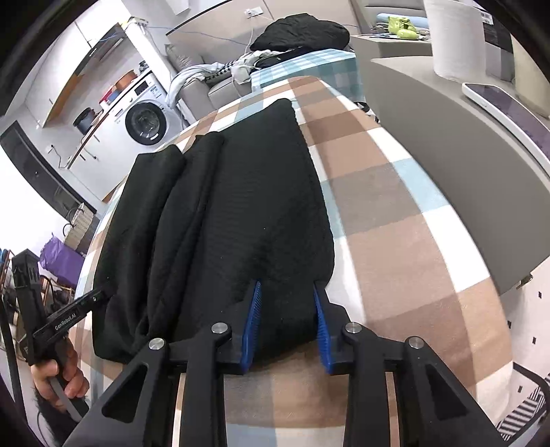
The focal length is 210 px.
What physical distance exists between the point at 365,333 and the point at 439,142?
0.779 ft

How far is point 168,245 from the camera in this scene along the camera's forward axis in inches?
7.18

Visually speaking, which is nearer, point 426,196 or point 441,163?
point 426,196

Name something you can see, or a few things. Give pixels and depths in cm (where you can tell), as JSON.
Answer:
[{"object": "paper roll", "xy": [459, 38]}, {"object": "garment", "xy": [192, 223], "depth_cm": 19.9}]

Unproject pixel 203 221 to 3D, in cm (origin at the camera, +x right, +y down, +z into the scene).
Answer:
(-8.2, -1.7, 20.6)

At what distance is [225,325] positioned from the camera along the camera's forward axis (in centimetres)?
7.9

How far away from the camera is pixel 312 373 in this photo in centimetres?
11.1

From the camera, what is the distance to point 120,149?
165.6cm

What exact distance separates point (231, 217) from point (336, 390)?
16.2cm

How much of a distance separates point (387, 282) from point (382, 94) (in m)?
0.317

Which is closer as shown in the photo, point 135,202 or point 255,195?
point 255,195

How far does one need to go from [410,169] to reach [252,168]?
0.161 m

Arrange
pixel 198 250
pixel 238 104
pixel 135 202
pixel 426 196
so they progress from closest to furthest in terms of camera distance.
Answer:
1. pixel 426 196
2. pixel 198 250
3. pixel 135 202
4. pixel 238 104

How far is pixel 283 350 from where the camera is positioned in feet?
0.410

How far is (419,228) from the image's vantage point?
0.427 feet

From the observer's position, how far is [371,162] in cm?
18.1

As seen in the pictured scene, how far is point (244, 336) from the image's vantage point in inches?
2.98

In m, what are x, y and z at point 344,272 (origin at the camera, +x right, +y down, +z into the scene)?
(0.043, 0.024, 0.138)
